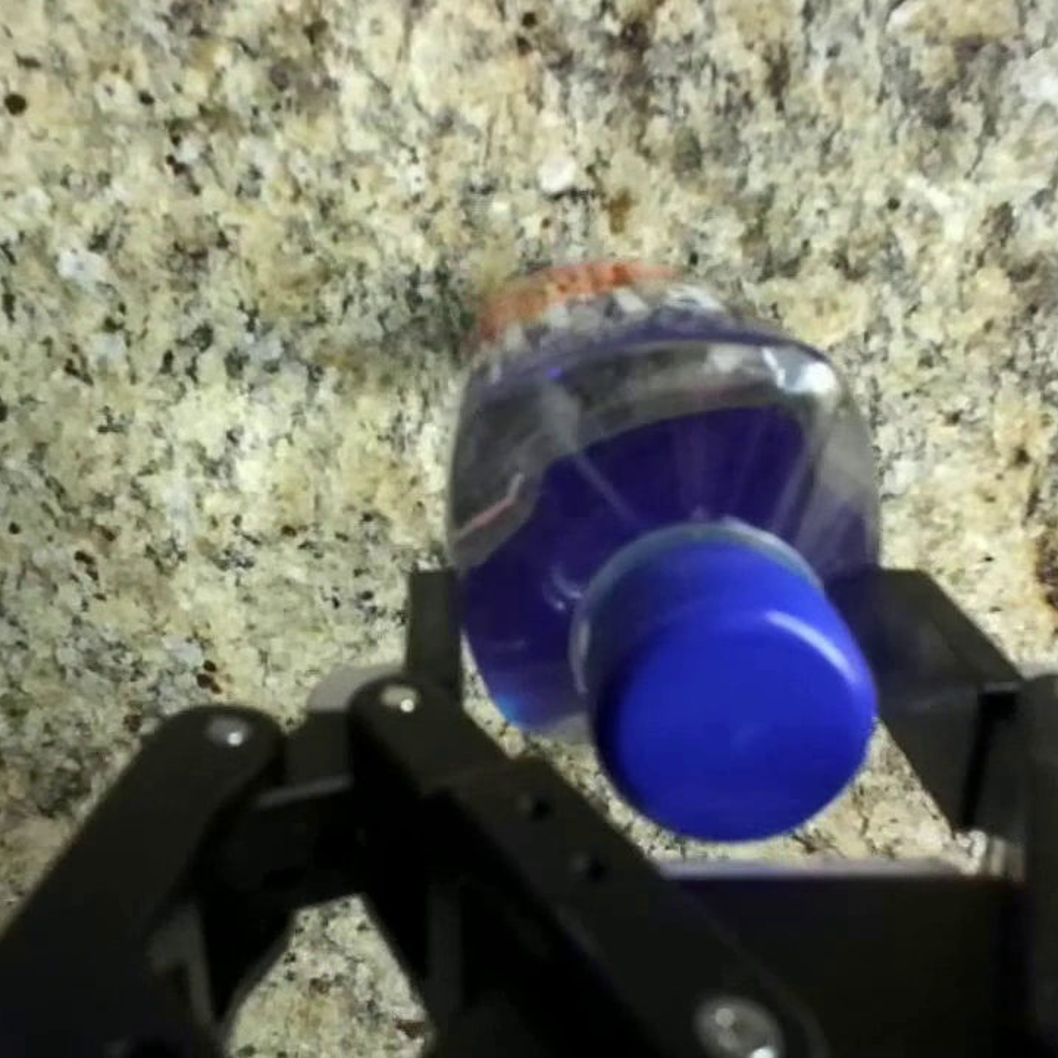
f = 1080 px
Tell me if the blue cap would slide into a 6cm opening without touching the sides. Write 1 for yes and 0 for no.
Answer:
1
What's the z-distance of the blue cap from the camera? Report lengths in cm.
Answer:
12.3
